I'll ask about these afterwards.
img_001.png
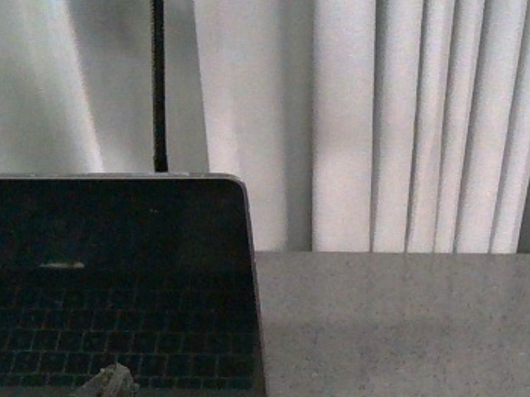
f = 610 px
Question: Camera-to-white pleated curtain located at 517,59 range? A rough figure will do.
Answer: approx. 51 centimetres

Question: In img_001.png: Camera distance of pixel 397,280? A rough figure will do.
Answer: approx. 58 centimetres

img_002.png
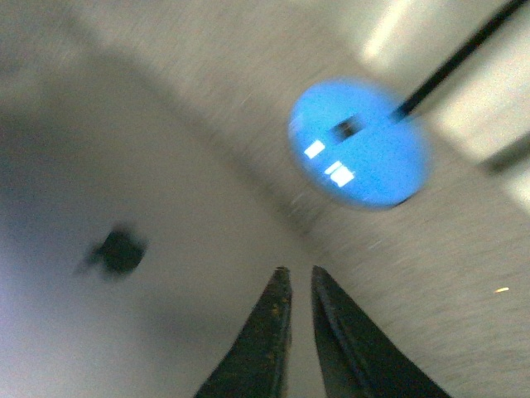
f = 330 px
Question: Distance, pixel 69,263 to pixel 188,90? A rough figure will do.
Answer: approx. 17 centimetres

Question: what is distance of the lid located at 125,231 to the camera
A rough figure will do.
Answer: approx. 21 centimetres

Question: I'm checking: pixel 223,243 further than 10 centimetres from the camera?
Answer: yep

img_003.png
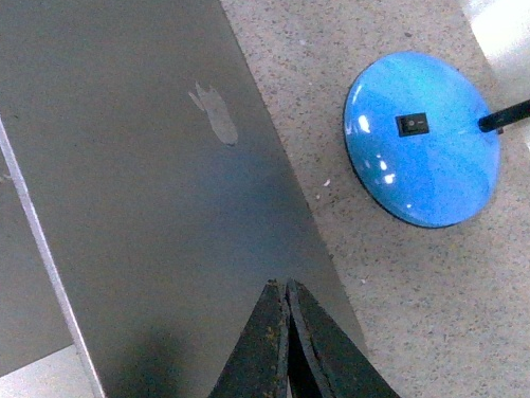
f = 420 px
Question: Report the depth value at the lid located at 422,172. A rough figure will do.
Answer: approx. 31 centimetres

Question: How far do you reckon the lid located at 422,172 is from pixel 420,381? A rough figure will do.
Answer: approx. 14 centimetres

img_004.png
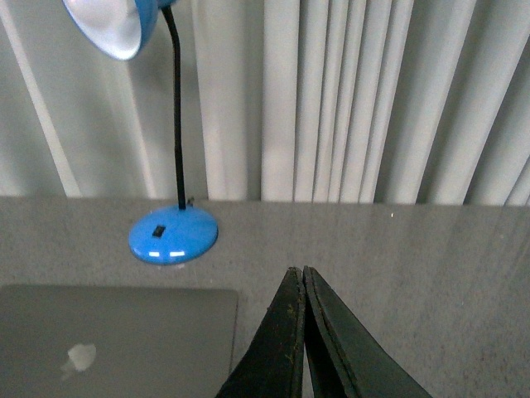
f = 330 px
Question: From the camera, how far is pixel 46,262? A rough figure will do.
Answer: approx. 48 centimetres

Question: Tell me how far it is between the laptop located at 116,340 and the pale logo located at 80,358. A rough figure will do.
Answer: approx. 4 centimetres

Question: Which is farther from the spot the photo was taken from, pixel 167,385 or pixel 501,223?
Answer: pixel 501,223

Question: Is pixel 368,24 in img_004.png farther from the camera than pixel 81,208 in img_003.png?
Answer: yep

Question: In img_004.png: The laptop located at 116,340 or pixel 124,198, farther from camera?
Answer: pixel 124,198

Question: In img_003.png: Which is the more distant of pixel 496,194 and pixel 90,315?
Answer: pixel 496,194

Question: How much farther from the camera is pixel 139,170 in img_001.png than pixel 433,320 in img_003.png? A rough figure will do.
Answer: 32 centimetres

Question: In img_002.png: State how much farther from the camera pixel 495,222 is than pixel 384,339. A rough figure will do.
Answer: approx. 25 centimetres

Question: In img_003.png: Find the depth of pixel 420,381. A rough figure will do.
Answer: approx. 29 centimetres

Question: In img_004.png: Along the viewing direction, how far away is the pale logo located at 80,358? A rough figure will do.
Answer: approx. 34 centimetres

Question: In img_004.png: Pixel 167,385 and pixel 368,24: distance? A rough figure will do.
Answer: approx. 51 centimetres

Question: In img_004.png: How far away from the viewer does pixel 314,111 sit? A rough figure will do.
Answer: approx. 53 centimetres

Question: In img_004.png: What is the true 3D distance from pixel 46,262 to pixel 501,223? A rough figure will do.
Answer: approx. 75 centimetres

